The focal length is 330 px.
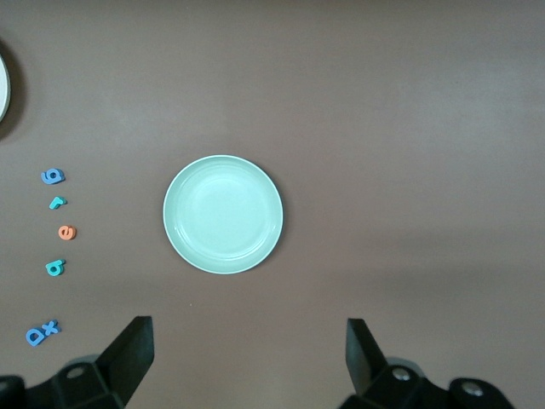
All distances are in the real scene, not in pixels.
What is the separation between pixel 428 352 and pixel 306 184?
0.375 metres

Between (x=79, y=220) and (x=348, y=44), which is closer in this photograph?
(x=348, y=44)

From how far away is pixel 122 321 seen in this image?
603 mm

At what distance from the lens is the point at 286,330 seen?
0.592 meters

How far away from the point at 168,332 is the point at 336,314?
12.16 inches

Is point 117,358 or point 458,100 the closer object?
point 117,358

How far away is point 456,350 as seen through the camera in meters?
0.586

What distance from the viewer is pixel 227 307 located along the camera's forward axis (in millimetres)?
591

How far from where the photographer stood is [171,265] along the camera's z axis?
0.586 meters

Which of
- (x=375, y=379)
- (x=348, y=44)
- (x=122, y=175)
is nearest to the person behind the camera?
(x=375, y=379)

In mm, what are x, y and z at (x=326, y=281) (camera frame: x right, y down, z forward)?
(91, 133, 578)

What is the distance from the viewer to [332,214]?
56.3cm

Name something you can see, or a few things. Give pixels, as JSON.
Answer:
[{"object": "cream-white plate", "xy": [2, 84]}]

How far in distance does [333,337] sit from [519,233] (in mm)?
366

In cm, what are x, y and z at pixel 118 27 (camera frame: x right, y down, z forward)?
(-25.6, -29.2, 53.6)

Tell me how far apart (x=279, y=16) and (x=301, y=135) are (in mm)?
191

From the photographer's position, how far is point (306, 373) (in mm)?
602

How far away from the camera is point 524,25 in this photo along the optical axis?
1.688ft
